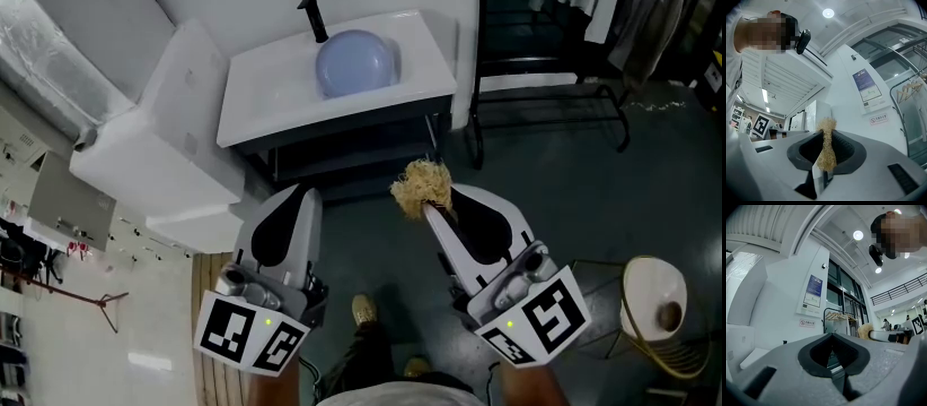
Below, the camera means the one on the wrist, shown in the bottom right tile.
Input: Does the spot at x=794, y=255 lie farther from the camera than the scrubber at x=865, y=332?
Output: yes
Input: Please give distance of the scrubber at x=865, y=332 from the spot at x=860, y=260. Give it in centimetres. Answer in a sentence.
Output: A straight line from the scrubber at x=865, y=332 to the spot at x=860, y=260 would be 484.6 cm long.
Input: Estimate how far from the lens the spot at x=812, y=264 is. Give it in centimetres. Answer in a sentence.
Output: From the lens, the spot at x=812, y=264 is about 132.5 cm away.
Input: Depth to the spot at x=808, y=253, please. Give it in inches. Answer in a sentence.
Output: The camera is separated from the spot at x=808, y=253 by 53.7 in.
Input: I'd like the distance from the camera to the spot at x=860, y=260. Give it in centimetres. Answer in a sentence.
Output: Relative to the camera, the spot at x=860, y=260 sits at a depth of 307.4 cm.
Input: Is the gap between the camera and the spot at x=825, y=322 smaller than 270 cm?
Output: yes
